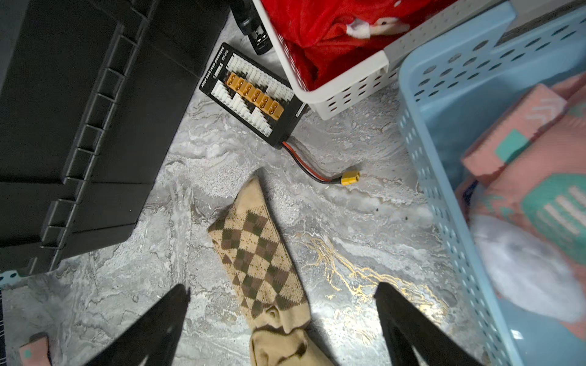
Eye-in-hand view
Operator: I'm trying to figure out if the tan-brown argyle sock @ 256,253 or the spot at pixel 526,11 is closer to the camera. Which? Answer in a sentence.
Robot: Weighing the tan-brown argyle sock @ 256,253 against the spot at pixel 526,11 for camera distance, the nearer is the spot at pixel 526,11.
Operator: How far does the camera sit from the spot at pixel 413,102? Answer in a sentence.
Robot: The depth of the spot at pixel 413,102 is 13.3 centimeters.
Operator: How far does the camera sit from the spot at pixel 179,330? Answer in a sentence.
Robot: The camera sees the spot at pixel 179,330 at a depth of 8.8 centimeters.
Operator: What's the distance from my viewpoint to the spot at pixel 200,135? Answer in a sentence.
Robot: The scene depth at the spot at pixel 200,135 is 30.1 centimeters.
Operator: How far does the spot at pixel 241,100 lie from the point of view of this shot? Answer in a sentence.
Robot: Seen from the camera, the spot at pixel 241,100 lies at a depth of 25.9 centimeters.
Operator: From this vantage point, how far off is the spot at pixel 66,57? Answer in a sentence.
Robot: The estimated depth of the spot at pixel 66,57 from the camera is 18.1 centimeters.
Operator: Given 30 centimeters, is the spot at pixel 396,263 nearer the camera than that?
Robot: yep
